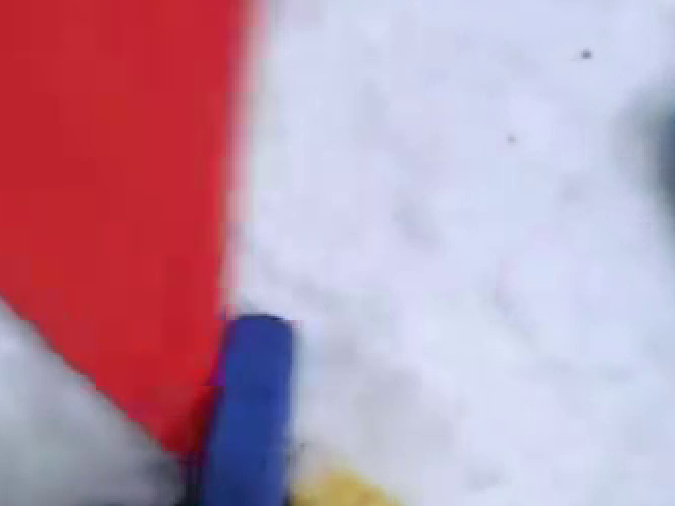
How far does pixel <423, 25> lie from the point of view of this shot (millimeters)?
108mm.
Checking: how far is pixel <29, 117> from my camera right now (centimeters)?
10.5cm.
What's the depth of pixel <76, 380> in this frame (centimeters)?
11.4cm.
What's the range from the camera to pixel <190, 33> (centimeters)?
10.4cm.
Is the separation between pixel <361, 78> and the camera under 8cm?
No.
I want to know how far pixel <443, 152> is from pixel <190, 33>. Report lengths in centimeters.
3.2cm.
